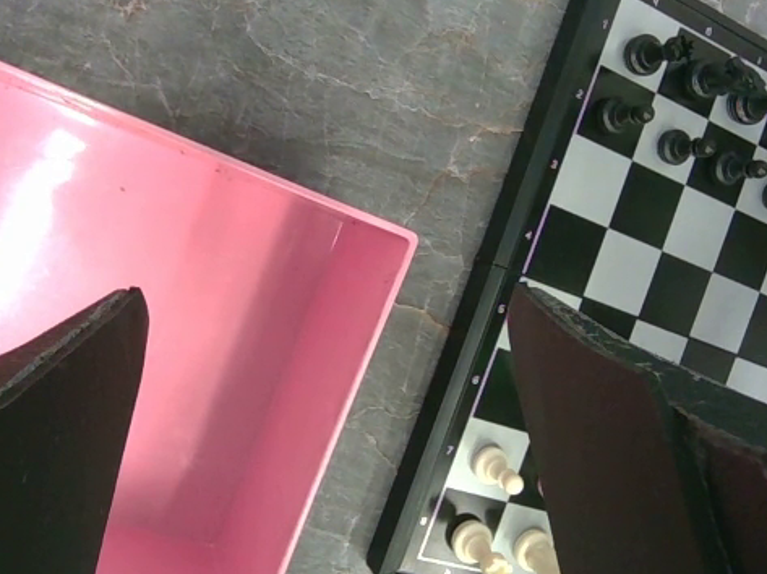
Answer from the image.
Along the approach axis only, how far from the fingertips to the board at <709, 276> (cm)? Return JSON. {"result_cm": 10.3}
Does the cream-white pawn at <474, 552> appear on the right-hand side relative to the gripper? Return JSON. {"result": true}
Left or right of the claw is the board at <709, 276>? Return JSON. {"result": "right"}
